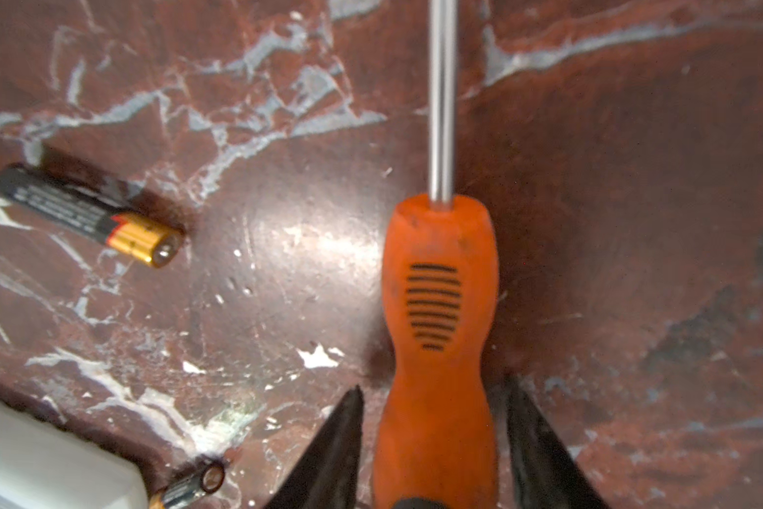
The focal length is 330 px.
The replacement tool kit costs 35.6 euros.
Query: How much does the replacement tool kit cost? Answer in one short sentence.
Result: The replacement tool kit costs 35.6 euros.
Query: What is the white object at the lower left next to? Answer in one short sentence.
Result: The white object is next to a battery on the reddish-brown stone surface.
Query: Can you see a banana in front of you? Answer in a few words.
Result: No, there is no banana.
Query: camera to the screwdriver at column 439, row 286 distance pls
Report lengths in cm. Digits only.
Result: 6.4
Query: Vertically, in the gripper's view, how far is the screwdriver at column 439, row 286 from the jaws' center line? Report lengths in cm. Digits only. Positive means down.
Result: -4.7
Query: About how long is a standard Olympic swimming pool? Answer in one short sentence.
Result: A standard Olympic swimming pool is 50 metres long.
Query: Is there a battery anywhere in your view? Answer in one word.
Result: Yes
